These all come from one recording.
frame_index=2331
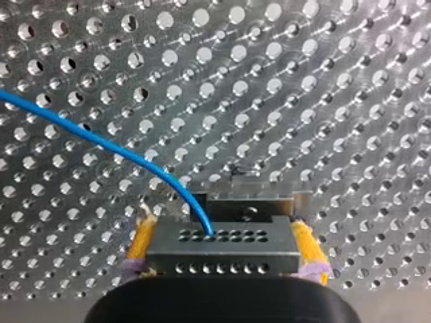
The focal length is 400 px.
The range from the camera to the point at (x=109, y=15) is 22.8 cm.
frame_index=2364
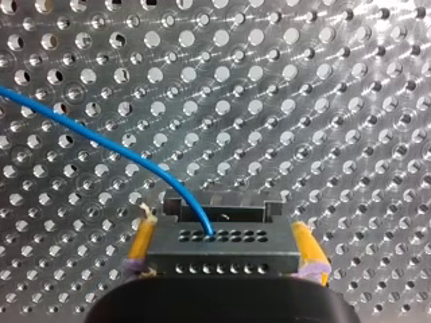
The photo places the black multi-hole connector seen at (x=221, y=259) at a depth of 11.9 cm.
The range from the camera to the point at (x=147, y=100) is 24.7 cm.
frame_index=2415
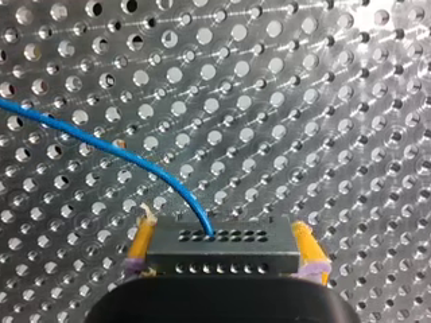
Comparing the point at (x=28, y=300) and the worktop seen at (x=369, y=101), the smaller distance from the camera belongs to the worktop seen at (x=369, y=101).
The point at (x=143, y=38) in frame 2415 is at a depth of 23.5 cm.
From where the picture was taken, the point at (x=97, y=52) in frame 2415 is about 23.7 cm away.
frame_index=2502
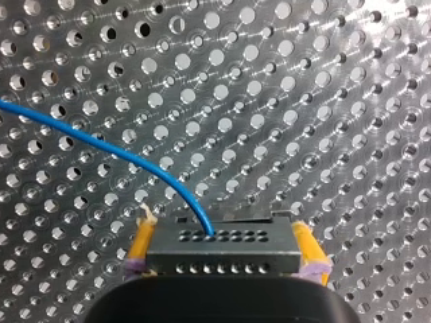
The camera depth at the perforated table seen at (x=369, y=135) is 24.5 cm.
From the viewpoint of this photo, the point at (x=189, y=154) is 25.3 cm away.
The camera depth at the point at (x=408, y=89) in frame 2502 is 23.7 cm.
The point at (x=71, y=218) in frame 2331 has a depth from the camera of 28.2 cm.
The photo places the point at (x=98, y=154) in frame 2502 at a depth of 25.5 cm.
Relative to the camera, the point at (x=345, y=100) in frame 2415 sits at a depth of 24.3 cm.
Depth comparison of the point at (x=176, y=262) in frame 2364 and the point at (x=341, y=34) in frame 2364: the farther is the point at (x=341, y=34) in frame 2364.
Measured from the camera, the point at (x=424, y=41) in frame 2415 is 23.3 cm away.
